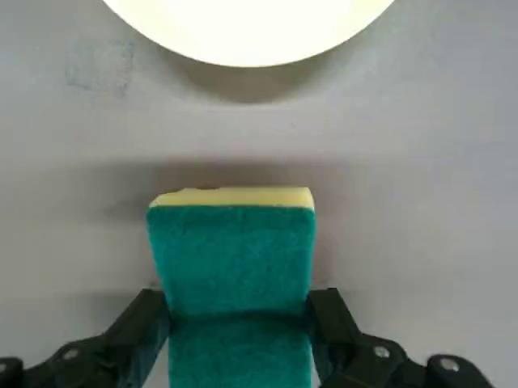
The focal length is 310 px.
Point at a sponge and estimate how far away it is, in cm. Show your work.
Location: (232, 248)
Opposite edges: (163, 287), (307, 287)
Size in pixels = 307 - 163 = 144 px
Actual size ≈ 5.7 cm
Depth = focal length · actual size / size in pixels = 310 · 5.7 / 144 = 12.3 cm
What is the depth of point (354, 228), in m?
0.16
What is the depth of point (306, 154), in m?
0.15
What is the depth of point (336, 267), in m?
0.16
